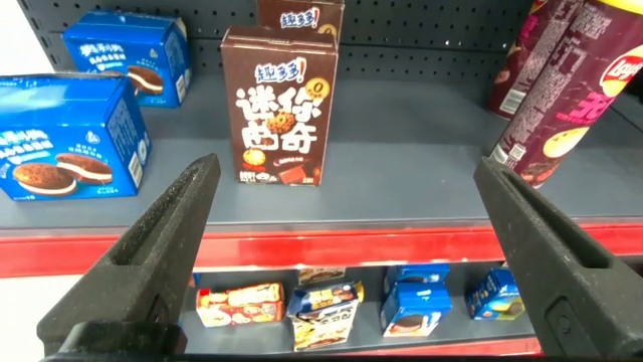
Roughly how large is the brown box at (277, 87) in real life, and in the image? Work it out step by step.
Actual size ≈ 15.0 cm
Edge pixels: (273, 183), (280, 30)
Apparent size = √((280 − 273)² + (183 − 30)²) = 153 px
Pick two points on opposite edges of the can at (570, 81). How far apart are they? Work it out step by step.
Actual size ≈ 6.5 cm
Edge pixels: (546, 64), (608, 107)
Apparent size = √((608 − 546)² + (107 − 64)²) = 75 px
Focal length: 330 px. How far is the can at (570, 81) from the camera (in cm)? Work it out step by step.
Distance from the camera = focal length × actual size ÷ apparent size = 330 × 6.5 ÷ 75 = 28.6 cm
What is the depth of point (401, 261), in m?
0.346
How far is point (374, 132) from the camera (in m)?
0.438
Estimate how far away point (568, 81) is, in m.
0.286
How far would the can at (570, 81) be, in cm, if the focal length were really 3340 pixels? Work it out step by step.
Distance from the camera = focal length × actual size ÷ apparent size = 3340 × 6.5 ÷ 75 = 289.5 cm
